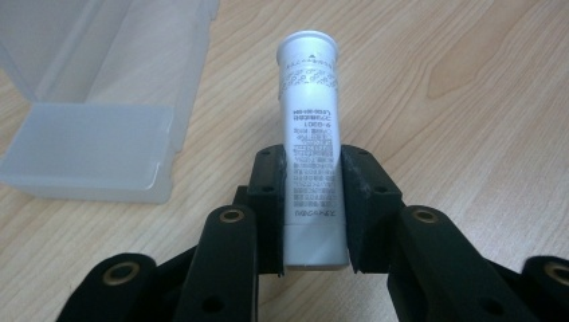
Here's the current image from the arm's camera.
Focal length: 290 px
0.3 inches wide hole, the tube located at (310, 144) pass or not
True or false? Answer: false
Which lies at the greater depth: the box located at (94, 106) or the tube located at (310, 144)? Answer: box
